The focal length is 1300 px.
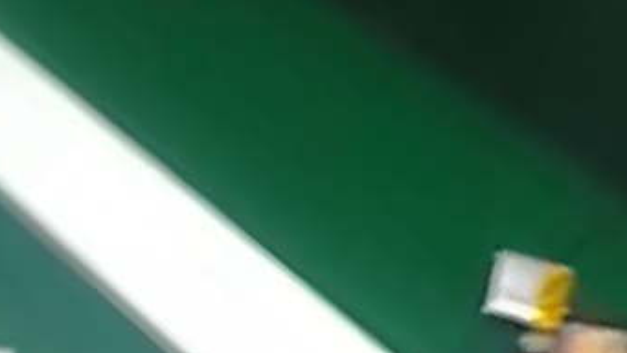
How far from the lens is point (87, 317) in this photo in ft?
2.22

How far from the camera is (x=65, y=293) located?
0.66 metres

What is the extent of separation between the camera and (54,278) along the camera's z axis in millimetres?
654

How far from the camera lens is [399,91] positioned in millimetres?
803

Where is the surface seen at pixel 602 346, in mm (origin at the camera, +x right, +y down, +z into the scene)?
(82, 48, 373)

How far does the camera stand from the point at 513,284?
1.215 ft

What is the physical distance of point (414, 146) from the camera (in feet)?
2.64

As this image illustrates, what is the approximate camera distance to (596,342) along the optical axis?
37.4 cm

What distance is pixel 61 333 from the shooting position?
66.2 centimetres

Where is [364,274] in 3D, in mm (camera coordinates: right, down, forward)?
(34, 64, 858)

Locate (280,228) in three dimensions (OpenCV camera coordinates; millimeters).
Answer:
(-20, 32, 792)

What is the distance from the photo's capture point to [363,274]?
0.84 meters
